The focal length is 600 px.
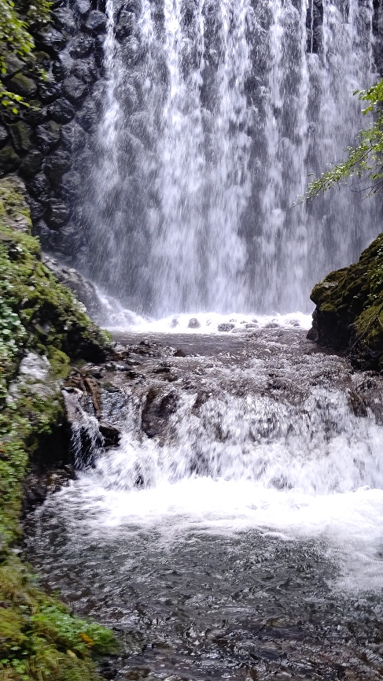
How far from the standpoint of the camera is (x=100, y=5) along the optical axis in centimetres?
1560

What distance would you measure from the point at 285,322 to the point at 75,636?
10430 mm

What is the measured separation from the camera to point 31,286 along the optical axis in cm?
793

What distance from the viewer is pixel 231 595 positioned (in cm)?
433

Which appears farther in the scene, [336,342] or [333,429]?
[336,342]

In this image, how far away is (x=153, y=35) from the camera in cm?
1585

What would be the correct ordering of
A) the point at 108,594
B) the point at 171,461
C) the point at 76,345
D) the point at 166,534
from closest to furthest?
the point at 108,594 < the point at 166,534 < the point at 171,461 < the point at 76,345

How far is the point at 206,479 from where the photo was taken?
674 centimetres

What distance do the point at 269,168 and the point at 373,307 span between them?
7.89 metres

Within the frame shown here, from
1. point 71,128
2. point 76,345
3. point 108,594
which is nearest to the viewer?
point 108,594

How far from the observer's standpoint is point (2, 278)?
7.25m

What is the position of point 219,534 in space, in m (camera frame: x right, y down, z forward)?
(0.25, 1.70, 5.36)

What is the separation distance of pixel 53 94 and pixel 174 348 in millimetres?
8132

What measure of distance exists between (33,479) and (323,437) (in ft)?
10.9

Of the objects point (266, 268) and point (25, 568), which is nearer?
point (25, 568)

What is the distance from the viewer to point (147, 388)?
807 centimetres

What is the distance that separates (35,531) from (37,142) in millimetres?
11485

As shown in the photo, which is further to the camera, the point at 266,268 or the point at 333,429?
the point at 266,268

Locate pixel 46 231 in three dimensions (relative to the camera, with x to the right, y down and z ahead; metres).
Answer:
(-3.60, -2.70, 14.94)

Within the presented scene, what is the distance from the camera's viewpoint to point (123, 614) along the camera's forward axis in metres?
4.05

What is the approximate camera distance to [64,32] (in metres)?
15.1

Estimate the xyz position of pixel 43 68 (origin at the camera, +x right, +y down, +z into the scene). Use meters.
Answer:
(-3.57, -6.56, 14.37)

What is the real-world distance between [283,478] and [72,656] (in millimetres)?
3715
